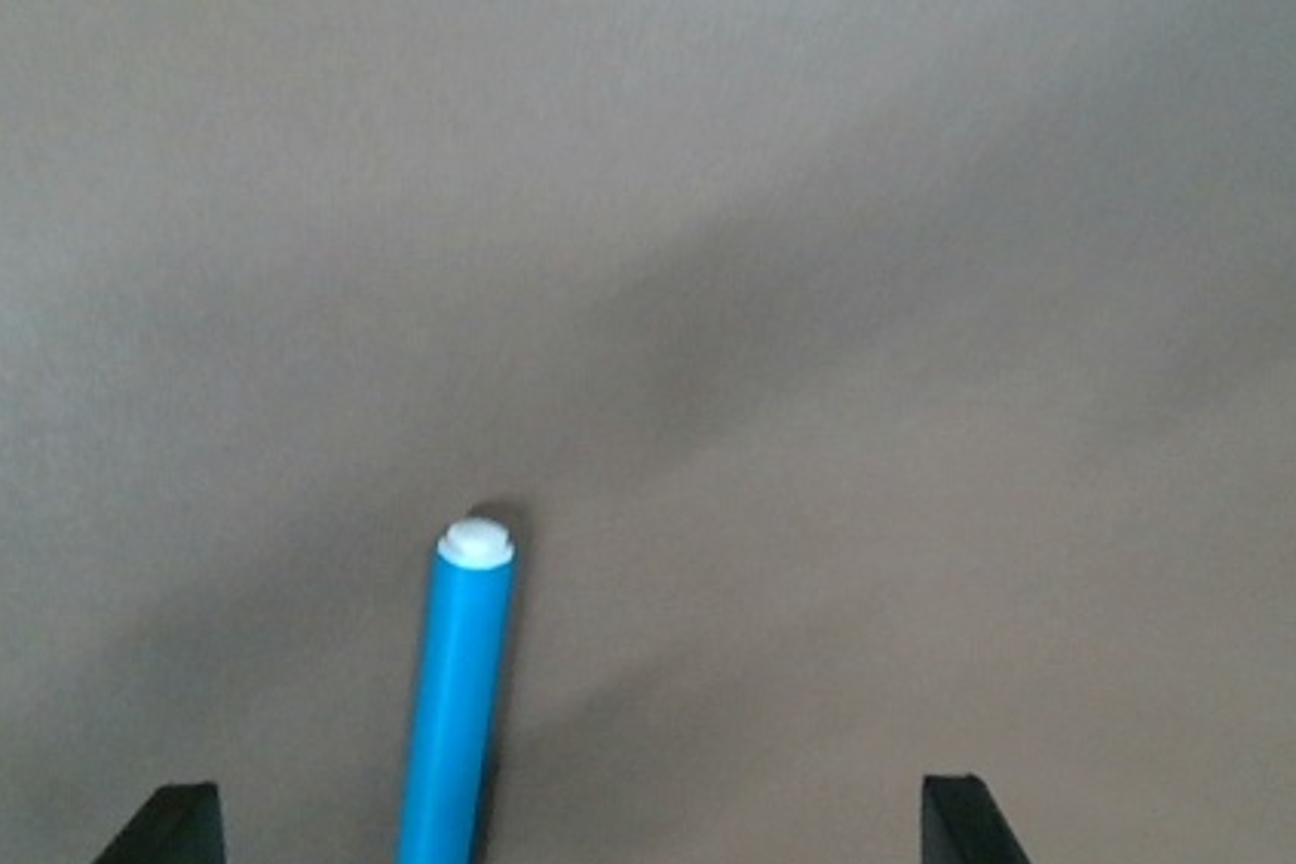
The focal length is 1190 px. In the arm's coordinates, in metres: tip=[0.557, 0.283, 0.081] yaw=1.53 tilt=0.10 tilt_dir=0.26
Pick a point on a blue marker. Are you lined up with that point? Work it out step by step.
Blue marker: pixel (473, 559)
Spot straight below the gripper: (585, 566)
Gap right in the picture ≈ -0.021 m
Gap up in the picture ≈ 0.008 m
Picture right, in the arm's axes = (cos(yaw), sin(yaw)) = (cos(1.53), sin(1.53)) = (0.041, 0.999)
Picture up, in the arm's axes = (-sin(yaw), cos(yaw)) = (-0.999, 0.041)
Move = gap right * picture right + gap up * picture up = -0.021 * (0.041, 0.999) + 0.008 * (-0.999, 0.041) = (-0.009, -0.021) m
Goal = tip + move = (0.557, 0.283) + (-0.009, -0.021) = (0.548, 0.262) m
Distance to move = sqrt((-0.009)^2 + (-0.021)^2) = 0.023 m
Lined up (within 0.02 m)? 0.023 >= 0.02, so no
